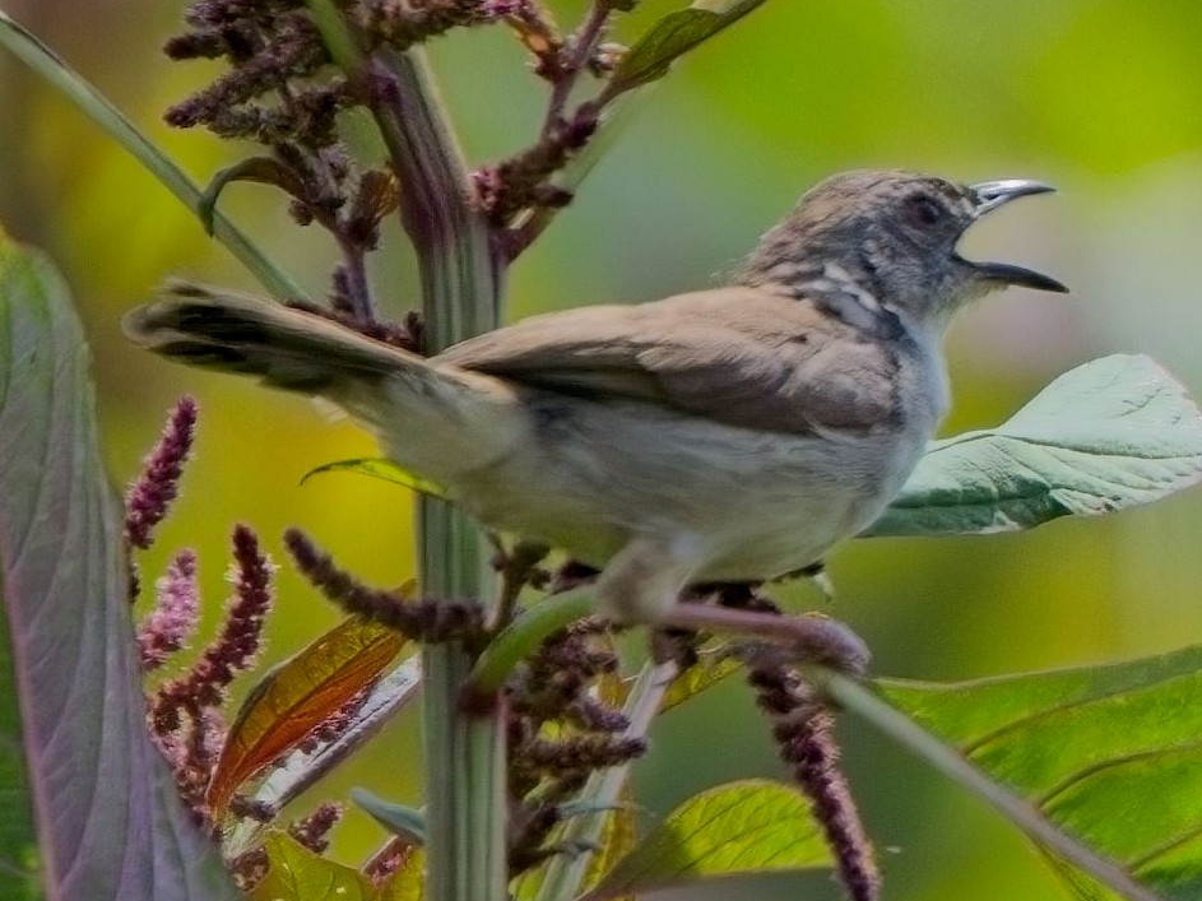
### Grasp planning: width of the bird at pixel (667, 400)?
about 4.4cm

### What's the physical length of the bird at pixel (667, 400)?
about 12.3cm

### distance the bird at pixel (667, 400) and the green leaf at pixel (1061, 455)
about 6.6cm

### i need the depth for the green leaf at pixel (1061, 455)
about 36.5cm

